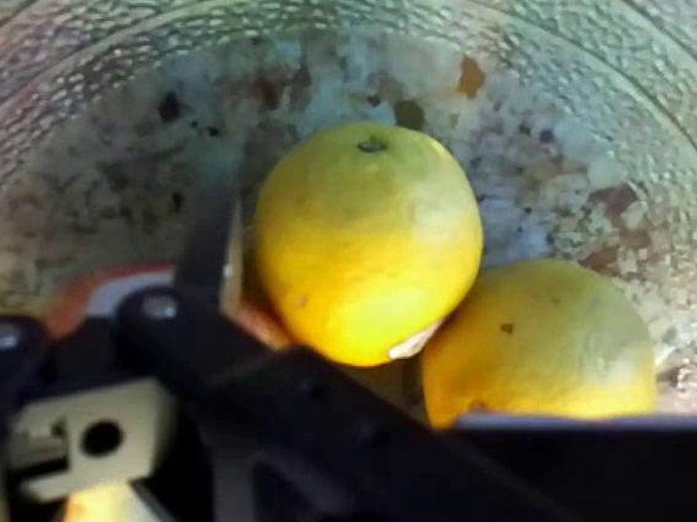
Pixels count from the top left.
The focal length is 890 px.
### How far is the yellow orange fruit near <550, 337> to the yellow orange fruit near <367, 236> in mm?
52

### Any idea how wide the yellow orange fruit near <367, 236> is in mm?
55

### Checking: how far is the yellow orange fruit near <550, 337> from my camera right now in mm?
215

